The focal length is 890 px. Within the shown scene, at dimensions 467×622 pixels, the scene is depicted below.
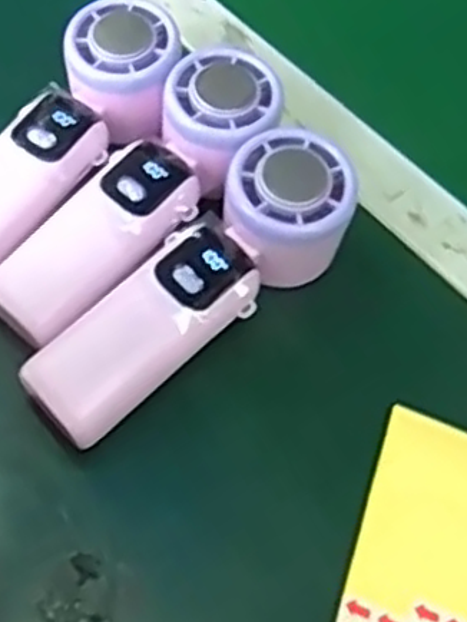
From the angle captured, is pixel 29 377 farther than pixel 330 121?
No

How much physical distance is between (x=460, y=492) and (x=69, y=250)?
19.3 cm

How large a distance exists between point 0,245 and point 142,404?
0.304ft

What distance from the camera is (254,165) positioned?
0.388 m

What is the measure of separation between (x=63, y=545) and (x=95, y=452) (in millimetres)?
39

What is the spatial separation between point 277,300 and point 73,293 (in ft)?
0.309

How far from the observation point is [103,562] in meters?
0.352

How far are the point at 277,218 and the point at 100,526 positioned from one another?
144mm

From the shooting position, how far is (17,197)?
15.40 inches

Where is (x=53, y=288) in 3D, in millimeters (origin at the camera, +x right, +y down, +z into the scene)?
(-78, -9, 380)

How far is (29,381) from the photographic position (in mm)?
363

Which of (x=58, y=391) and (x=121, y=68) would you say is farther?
(x=121, y=68)

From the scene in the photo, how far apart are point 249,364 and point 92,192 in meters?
0.104

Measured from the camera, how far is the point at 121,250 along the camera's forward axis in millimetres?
386

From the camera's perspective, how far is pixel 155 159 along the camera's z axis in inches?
15.82

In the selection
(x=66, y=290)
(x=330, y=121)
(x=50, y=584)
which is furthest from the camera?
(x=330, y=121)

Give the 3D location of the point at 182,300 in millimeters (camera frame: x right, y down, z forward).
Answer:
(-21, -5, 373)

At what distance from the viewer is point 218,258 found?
37.9 cm

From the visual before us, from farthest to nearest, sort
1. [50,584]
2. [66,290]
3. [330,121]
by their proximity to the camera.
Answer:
[330,121], [66,290], [50,584]

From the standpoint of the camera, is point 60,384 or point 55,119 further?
point 55,119

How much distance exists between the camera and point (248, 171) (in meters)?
0.388

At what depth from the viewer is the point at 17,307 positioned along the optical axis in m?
0.377

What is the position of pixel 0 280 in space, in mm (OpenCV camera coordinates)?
(-101, -13, 380)
